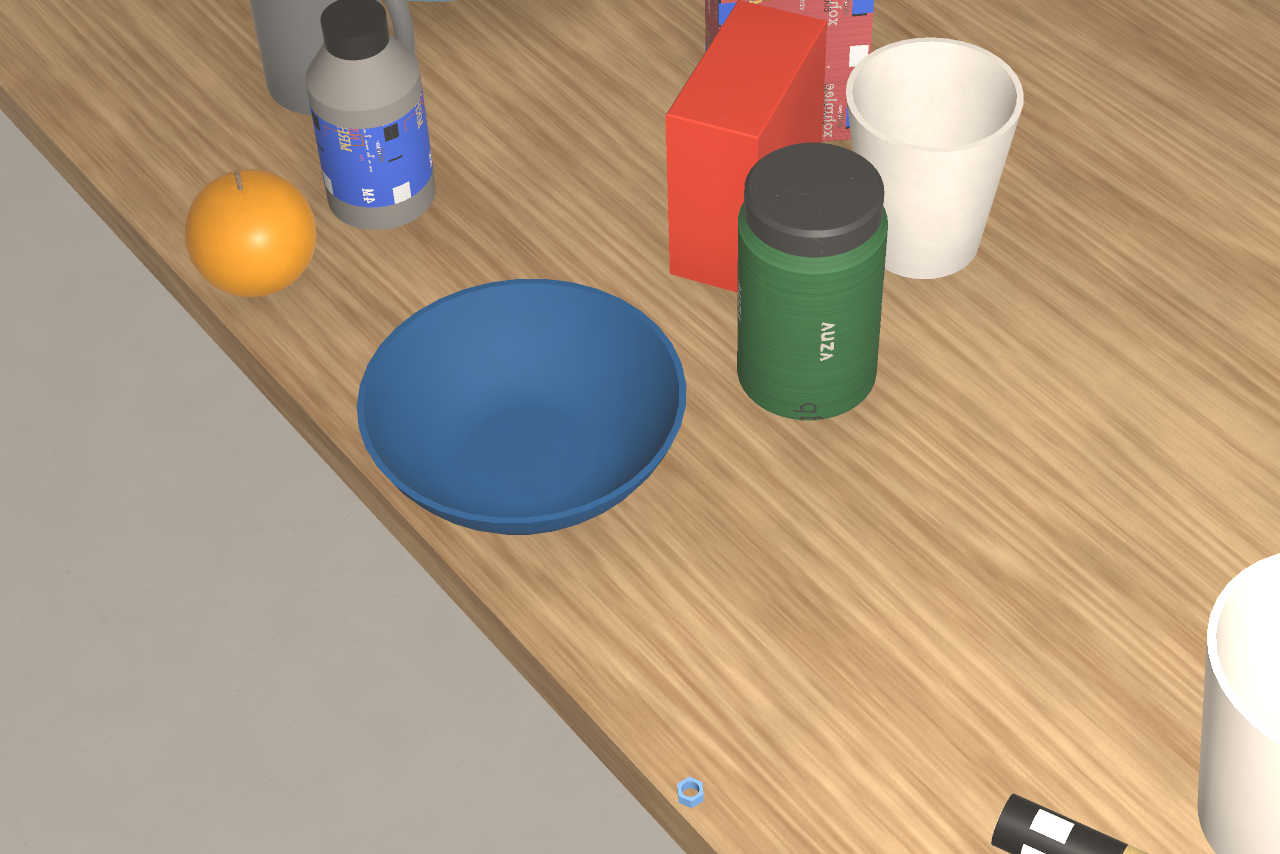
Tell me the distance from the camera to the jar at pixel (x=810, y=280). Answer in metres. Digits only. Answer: 0.885
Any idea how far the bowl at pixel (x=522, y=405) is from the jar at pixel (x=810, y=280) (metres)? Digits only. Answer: 0.154
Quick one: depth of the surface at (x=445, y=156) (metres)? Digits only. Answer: 1.081
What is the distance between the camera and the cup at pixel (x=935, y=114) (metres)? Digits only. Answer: 1.014
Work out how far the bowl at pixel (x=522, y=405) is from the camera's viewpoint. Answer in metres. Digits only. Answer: 0.963
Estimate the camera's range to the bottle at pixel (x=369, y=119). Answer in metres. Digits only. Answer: 0.996
